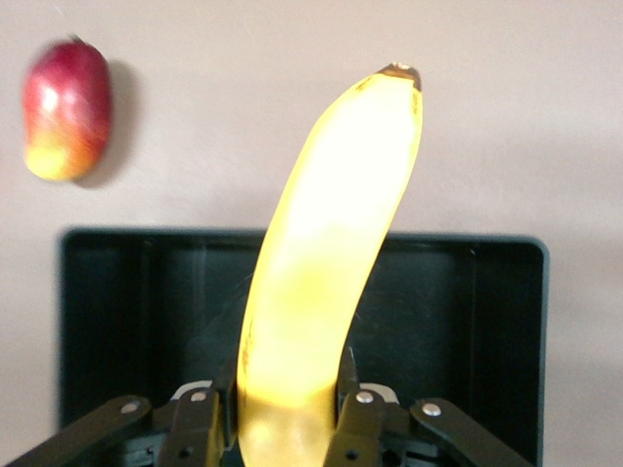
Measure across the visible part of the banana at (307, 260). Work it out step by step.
Actual size ≈ 3.3 cm
Opposite edges: (262, 247), (366, 278)
Apparent size = √((366 − 262)² + (278 − 247)²) = 109 px
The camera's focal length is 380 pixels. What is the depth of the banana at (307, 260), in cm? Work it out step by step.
Depth = focal length × actual size / apparent size = 380 × 3.3 / 109 = 11.5 cm
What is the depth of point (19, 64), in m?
0.36
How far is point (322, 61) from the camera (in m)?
0.34
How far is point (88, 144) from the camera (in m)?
0.32
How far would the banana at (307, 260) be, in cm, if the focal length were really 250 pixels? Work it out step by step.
Depth = focal length × actual size / apparent size = 250 × 3.3 / 109 = 7.6 cm
